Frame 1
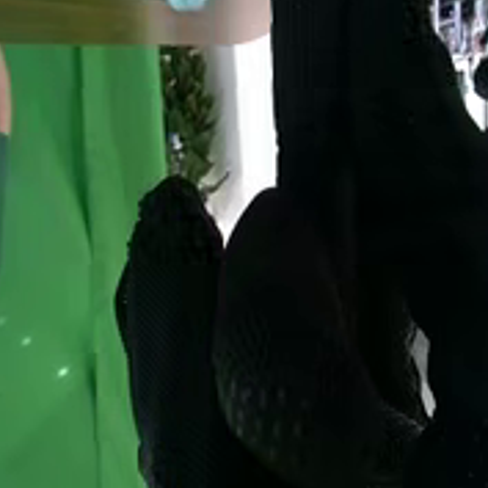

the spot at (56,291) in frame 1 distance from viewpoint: 94.6 centimeters.
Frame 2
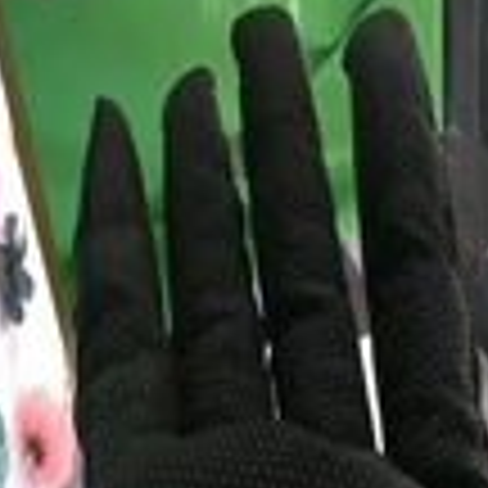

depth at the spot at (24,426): 38.5 centimeters.
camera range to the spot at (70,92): 106.3 centimeters.
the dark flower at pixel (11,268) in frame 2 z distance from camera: 39.0 centimeters.
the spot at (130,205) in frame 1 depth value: 104.0 centimeters.
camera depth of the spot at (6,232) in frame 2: 39.5 centimeters.
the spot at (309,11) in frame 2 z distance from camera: 115.9 centimeters.
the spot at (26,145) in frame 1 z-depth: 88.1 centimeters.
